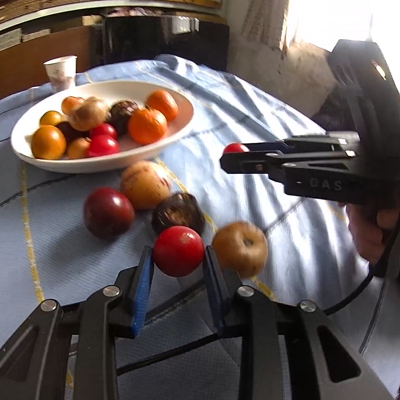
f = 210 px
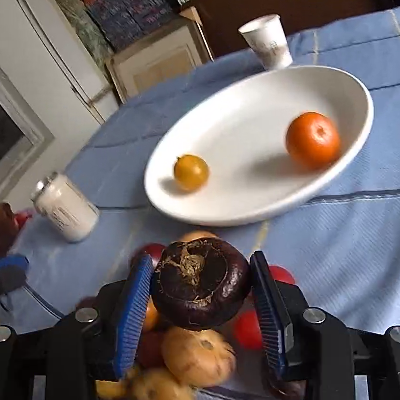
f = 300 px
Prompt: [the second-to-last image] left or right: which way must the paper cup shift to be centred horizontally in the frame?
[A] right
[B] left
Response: [A] right

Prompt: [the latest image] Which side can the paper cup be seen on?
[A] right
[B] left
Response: [A] right

